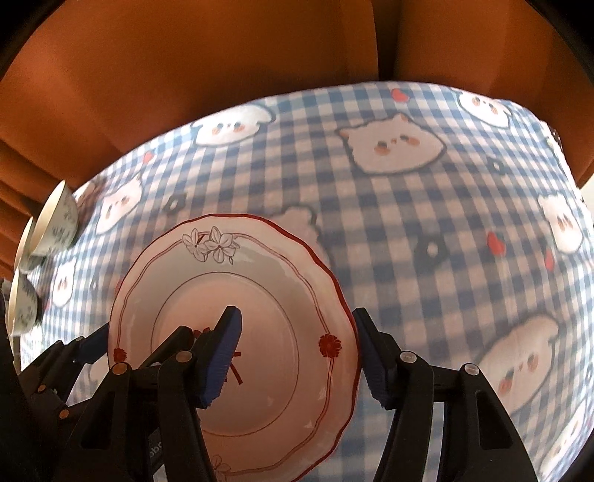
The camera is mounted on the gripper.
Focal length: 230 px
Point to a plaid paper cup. not in the image
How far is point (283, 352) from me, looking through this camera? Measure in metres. 0.118m
